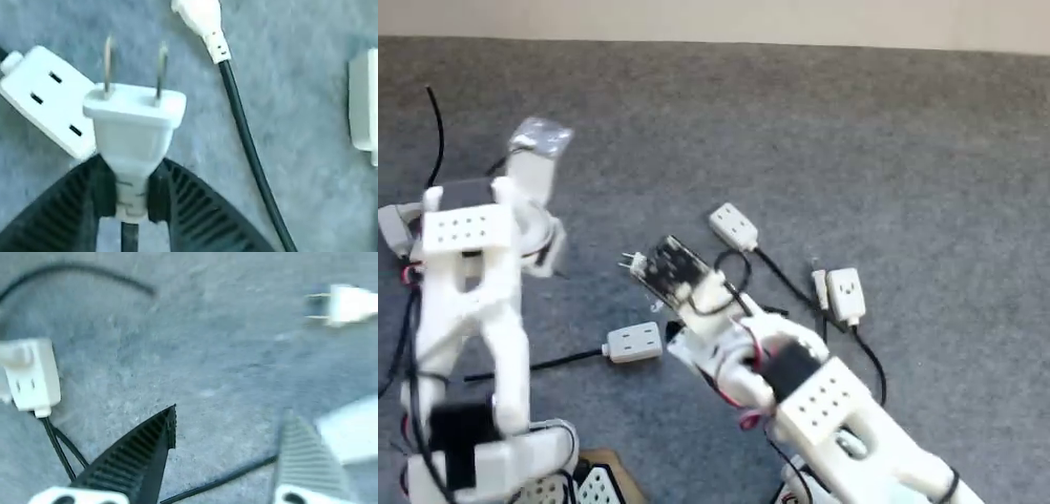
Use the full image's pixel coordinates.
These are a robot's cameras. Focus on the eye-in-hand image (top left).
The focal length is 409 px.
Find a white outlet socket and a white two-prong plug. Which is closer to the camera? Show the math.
White outlet socket: at (48, 99), depth ≈ 17.3 cm
White two-prong plug: at (135, 119), depth ≈ 10.9 cm
Depths: 10.9 < 17.3
Closer to the camera: white two-prong plug
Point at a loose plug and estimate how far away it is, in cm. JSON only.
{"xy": [201, 11], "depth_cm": 20.5}
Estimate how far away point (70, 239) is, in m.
0.092
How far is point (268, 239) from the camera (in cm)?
19.6
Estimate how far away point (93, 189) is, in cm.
11.0
